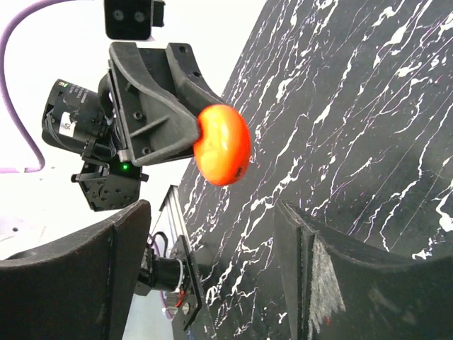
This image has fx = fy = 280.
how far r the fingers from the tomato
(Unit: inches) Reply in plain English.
About 1.3 inches.
